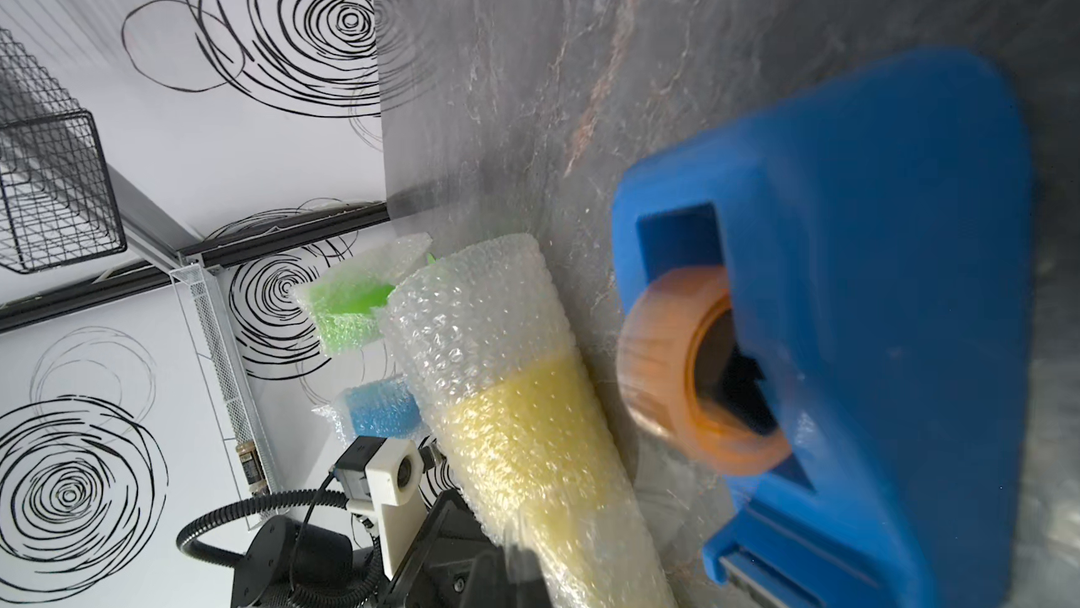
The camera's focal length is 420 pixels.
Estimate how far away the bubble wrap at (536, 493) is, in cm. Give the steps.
Actual span ≈ 8.7 cm
Endpoints: (478, 517), (620, 461)
Span in pixels = √((620 - 478)² + (517 - 461)²) = 153 px
Distance from the camera = focal length · actual span / span in pixels = 420 · 8.7 / 153 = 23.9 cm
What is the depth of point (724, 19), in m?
0.114
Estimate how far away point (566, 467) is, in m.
0.224
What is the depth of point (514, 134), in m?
0.250
